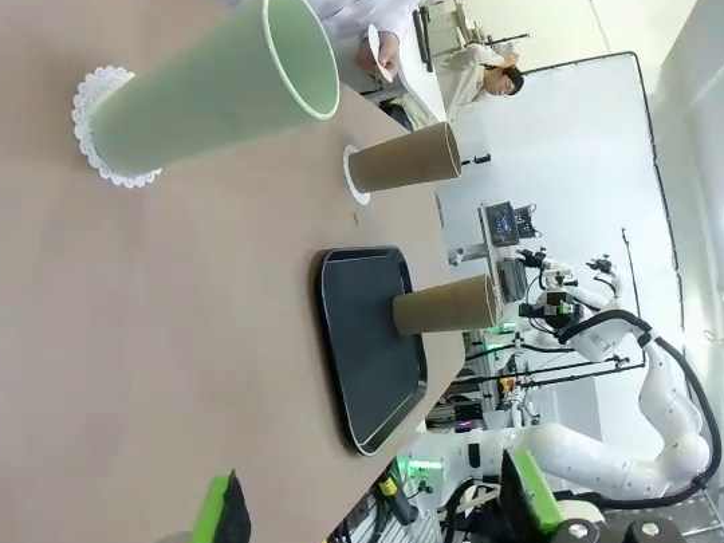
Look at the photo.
Along the viewing direction, how far away is point [571, 150]? Round it. Use a full sentence. -> Seen from the camera, point [571, 150] lies at a depth of 11 ft.
Tell me the distance from the viewpoint to point [168, 381]. Round it. Use a full sentence. -> The distance from the camera to point [168, 381] is 1 ft.
How far away does point [676, 192] sit from the point where this was shot? Round it. Use a full sentence. -> Along the camera's viewing axis, point [676, 192] is 12 ft out.
